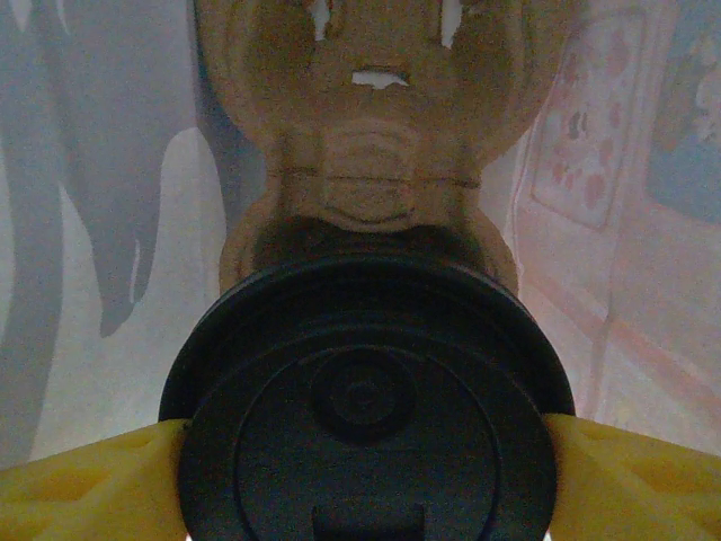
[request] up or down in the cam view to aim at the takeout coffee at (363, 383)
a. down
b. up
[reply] b
